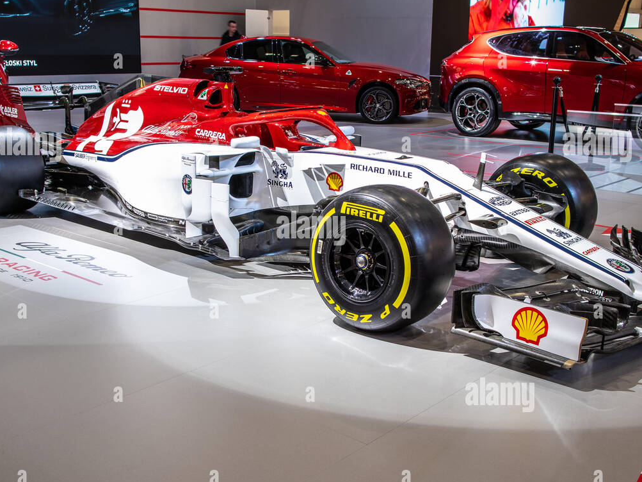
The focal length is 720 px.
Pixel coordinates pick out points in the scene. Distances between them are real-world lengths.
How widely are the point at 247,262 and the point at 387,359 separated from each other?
76.8 inches

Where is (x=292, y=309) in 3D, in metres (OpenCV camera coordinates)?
(-0.18, 0.42, 4.45)

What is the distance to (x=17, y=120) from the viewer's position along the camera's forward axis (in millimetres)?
8730

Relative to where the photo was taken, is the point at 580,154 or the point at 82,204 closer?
the point at 82,204

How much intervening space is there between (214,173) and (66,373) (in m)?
1.85

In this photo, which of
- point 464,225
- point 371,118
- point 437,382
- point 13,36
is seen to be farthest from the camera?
point 13,36

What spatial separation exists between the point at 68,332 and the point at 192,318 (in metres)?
0.71

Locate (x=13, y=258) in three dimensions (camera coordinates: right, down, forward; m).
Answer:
(-2.32, 0.13, 5.36)

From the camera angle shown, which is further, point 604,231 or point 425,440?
point 604,231

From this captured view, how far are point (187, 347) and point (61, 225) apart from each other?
3.06 m

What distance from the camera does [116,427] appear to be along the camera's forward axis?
3038 mm

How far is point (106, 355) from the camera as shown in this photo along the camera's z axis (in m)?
3.76

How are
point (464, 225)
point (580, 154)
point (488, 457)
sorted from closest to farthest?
point (488, 457) → point (464, 225) → point (580, 154)

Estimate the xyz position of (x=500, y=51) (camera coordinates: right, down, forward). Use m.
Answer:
(2.83, -2.97, 11.37)

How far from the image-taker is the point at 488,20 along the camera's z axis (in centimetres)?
1616

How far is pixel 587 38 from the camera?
1076 centimetres

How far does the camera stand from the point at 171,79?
6.10 m

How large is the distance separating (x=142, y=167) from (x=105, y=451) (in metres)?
3.06

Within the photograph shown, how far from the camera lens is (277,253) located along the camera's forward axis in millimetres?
5081

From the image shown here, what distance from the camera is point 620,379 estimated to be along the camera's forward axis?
3519mm

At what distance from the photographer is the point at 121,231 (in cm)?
624

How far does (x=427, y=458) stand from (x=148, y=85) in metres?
4.61
